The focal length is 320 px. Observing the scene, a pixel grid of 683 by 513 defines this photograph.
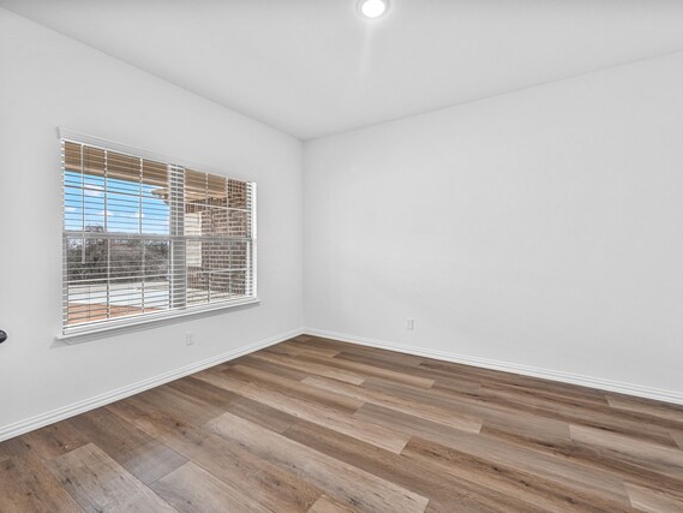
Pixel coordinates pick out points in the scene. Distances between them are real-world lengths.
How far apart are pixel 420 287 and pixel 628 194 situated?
6.32 feet

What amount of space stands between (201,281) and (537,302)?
3183 mm

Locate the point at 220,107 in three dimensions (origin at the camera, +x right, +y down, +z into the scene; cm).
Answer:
(-123, -151, 327)

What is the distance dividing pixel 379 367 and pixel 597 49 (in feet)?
10.3

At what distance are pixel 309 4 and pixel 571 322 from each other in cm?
317

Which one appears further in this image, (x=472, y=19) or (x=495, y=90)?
(x=495, y=90)

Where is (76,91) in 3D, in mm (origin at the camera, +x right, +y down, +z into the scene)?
(-1877, -1163, 2287)

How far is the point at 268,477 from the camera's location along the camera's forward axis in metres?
1.67

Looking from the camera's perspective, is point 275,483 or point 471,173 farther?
point 471,173

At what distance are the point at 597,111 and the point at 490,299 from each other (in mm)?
1828

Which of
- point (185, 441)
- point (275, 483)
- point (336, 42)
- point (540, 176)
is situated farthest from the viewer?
point (540, 176)

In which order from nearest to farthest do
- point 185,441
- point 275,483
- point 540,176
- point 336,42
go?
point 275,483
point 185,441
point 336,42
point 540,176

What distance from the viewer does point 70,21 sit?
6.92ft

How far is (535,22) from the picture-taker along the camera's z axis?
211 cm

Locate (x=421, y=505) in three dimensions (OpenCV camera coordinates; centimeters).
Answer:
(37, 115, 148)

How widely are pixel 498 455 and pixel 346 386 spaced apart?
1.26m

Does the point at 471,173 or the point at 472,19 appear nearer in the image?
the point at 472,19

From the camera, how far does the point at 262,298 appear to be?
3.79m

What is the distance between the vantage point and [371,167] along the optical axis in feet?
12.6

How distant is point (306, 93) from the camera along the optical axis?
305 cm

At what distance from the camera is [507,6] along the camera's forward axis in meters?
1.98

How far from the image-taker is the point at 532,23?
6.96 ft

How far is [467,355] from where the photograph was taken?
327cm
